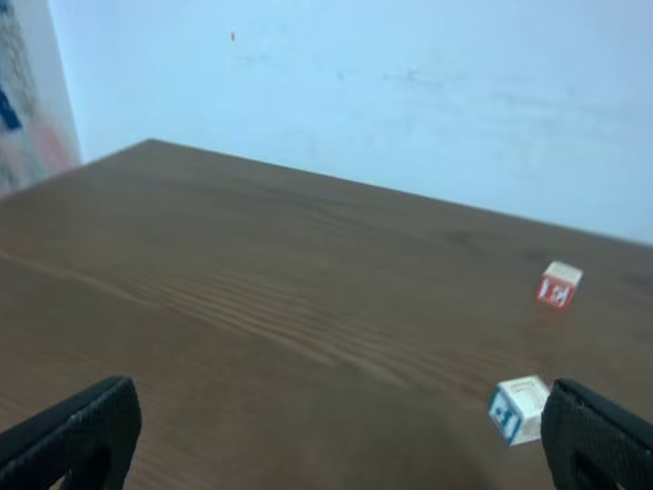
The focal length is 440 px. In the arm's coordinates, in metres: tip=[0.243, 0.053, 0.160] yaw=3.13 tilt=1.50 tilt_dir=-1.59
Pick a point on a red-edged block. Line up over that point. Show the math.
Red-edged block: pixel (562, 276)
Going straight down, the gripper lands: below the image
Gap right in the image ~ 0.227 m
Gap up in the image ~ 0.281 m
Image right, in the arm's axes = (cos(yaw), sin(yaw)) = (cos(3.13), sin(3.13)) = (-1.000, 0.012)
Image up, in the arm's axes = (-sin(yaw), cos(yaw)) = (-0.012, -1.000)
Move = gap right * image right + gap up * image up = 0.227 * (-1.000, 0.012) + 0.281 * (-0.012, -1.000) = (-0.230, -0.278) m
New position = tip + move = (0.243, 0.053) + (-0.230, -0.278) = (0.013, -0.225) m
Distance to move = sqrt((-0.230)**2 + (-0.278)**2) = 0.361 m
Lined up before moving (within 0.02 m)? 0.361 >= 0.02, so no
